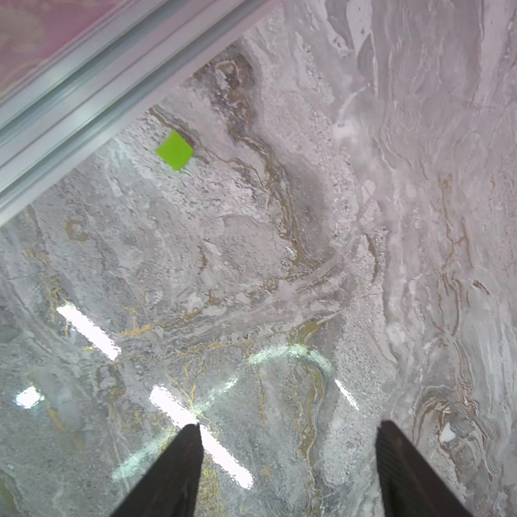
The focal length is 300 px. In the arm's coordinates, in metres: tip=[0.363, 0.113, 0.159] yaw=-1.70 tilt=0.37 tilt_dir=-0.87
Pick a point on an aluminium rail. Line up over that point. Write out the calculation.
Aluminium rail: at (2, 140)
Going straight down, the gripper lands at: (243, 297)
Error right in the picture ≈ -0.144 m
Error up in the picture ≈ 0.104 m
Picture right, in the arm's axes = (cos(yaw), sin(yaw)) = (cos(-1.70), sin(-1.70)) = (-0.129, -0.992)
Picture up, in the arm's axes = (-sin(yaw), cos(yaw)) = (0.992, -0.129)
Move = error right × picture right + error up × picture up = -0.144 × (-0.129, -0.992) + 0.104 × (0.992, -0.129) = (0.122, 0.129) m
New position = tip + move = (0.363, 0.113) + (0.122, 0.129) = (0.485, 0.242) m
Distance to move = √(0.122² + 0.129²) = 0.178 m
Lined up before moving (within 0.02 m)? 0.178 ≥ 0.02, so no
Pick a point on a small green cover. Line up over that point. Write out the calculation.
Small green cover: at (174, 150)
Going straight down, the gripper lands at: (243, 297)
Error right in the picture ≈ -0.041 m
Error up in the picture ≈ 0.099 m
Picture right, in the arm's axes = (cos(yaw), sin(yaw)) = (cos(-1.70), sin(-1.70)) = (-0.129, -0.992)
Picture up, in the arm's axes = (-sin(yaw), cos(yaw)) = (0.992, -0.129)
Move = error right × picture right + error up × picture up = -0.041 × (-0.129, -0.992) + 0.099 × (0.992, -0.129) = (0.103, 0.028) m
New position = tip + move = (0.363, 0.113) + (0.103, 0.028) = (0.466, 0.141) m
Distance to move = √(0.103² + 0.028²) = 0.107 m
Lined up before moving (within 0.02 m)? 0.107 ≥ 0.02, so no
